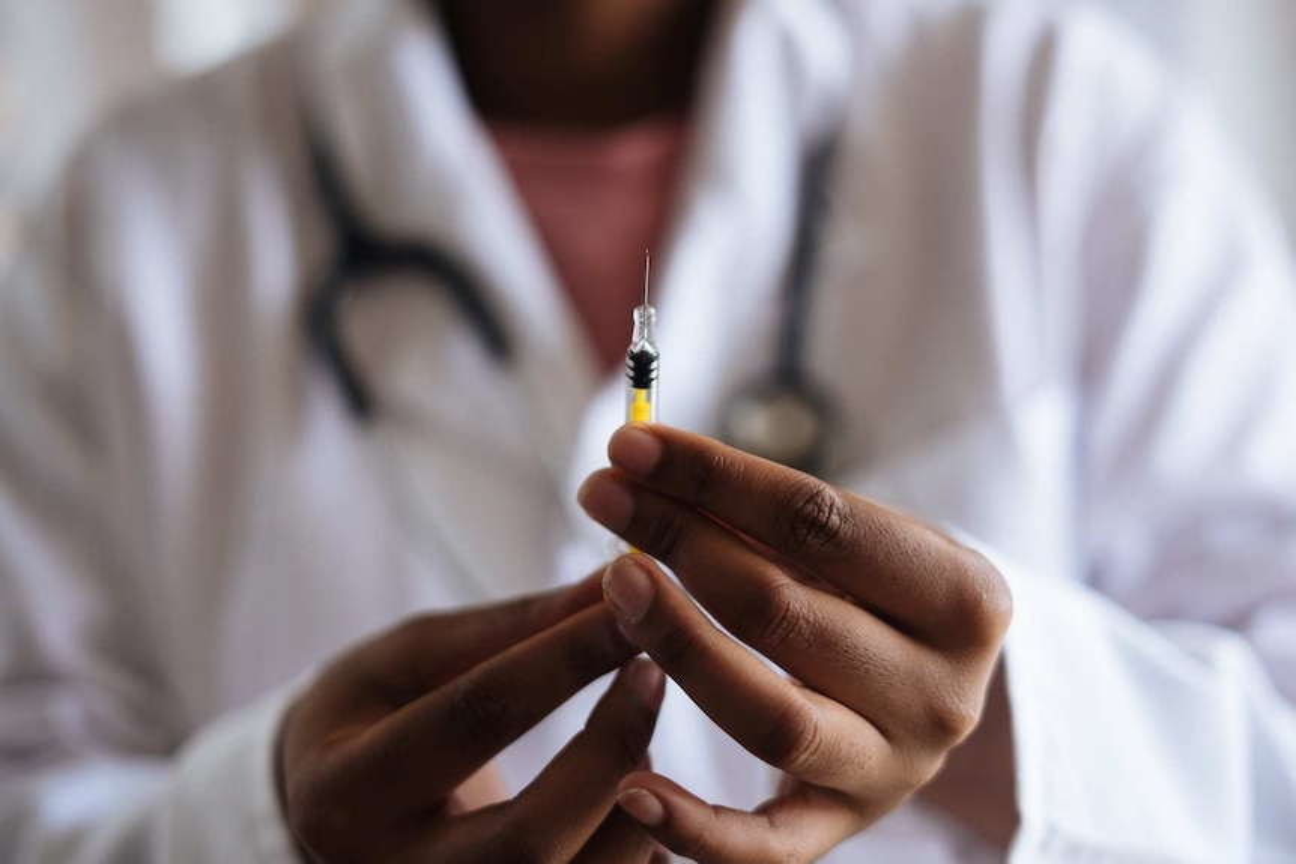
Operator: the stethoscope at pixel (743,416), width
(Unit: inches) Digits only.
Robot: 7.8
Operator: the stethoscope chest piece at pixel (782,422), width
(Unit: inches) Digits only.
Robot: 1.6
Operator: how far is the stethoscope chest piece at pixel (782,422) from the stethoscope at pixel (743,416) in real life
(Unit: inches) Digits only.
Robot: 0.6
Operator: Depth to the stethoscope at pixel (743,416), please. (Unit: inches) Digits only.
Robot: 24.1
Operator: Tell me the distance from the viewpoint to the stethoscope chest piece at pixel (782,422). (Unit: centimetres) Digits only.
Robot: 61.4
